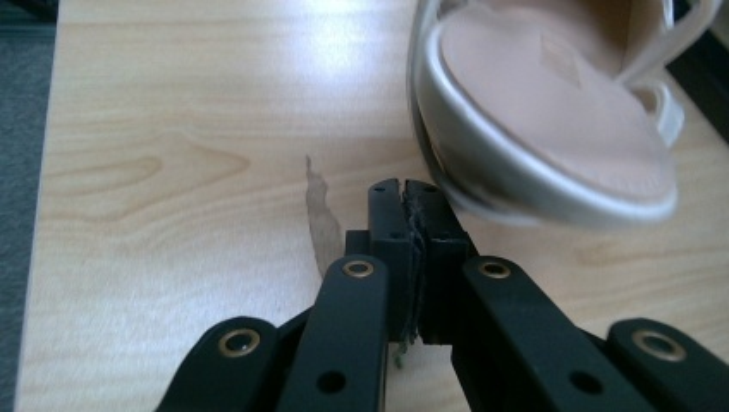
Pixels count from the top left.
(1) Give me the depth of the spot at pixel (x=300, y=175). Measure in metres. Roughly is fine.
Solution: 0.12
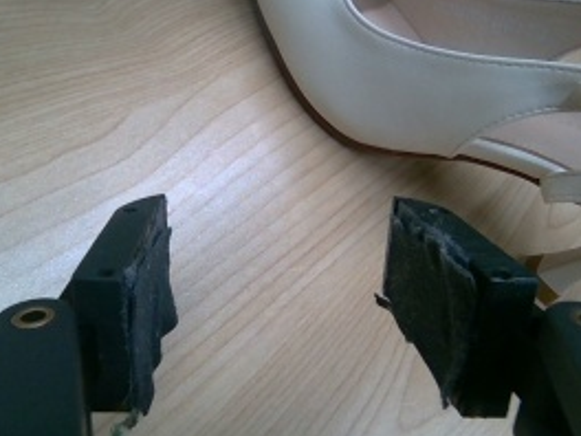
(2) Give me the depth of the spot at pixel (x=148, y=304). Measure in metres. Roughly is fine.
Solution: 0.08
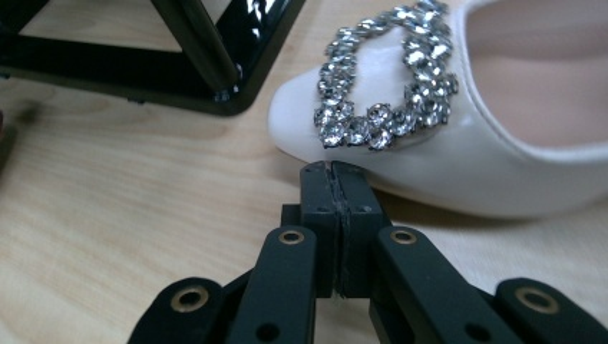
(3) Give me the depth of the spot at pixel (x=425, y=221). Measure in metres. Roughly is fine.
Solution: 0.11
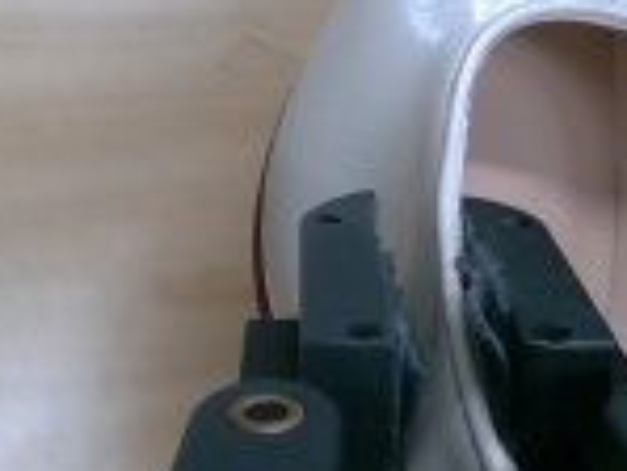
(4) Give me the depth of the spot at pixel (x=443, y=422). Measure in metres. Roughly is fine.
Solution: 0.09
